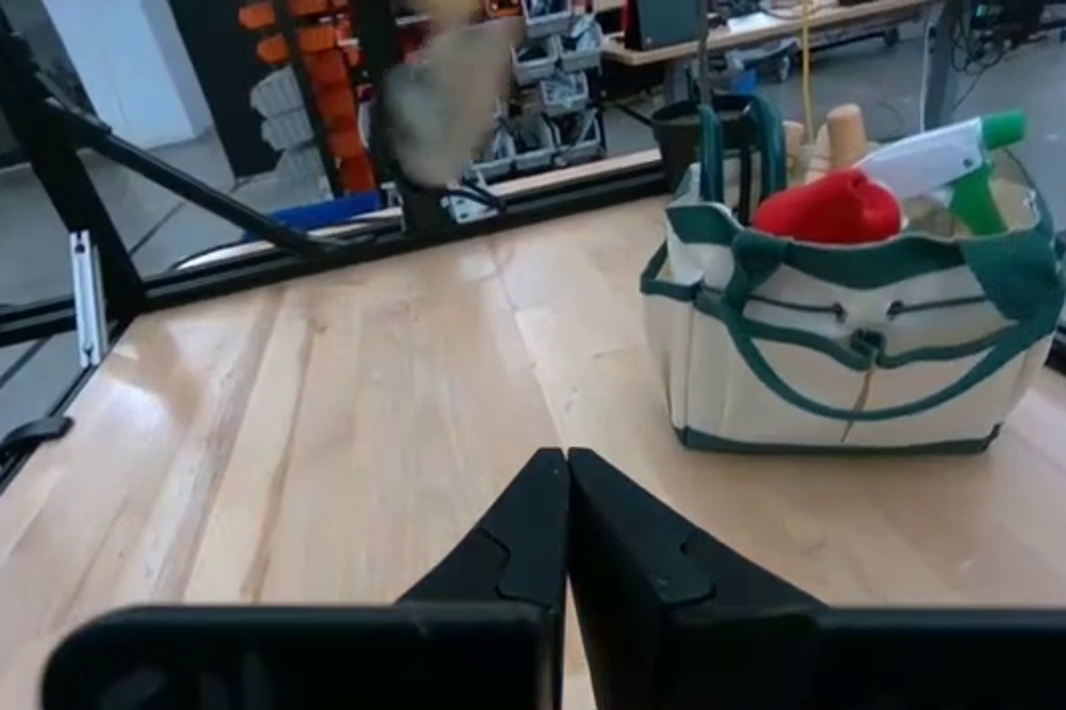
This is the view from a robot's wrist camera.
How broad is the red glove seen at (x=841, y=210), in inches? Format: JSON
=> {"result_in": 1.2}
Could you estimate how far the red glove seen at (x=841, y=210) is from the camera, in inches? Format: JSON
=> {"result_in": 11.0}
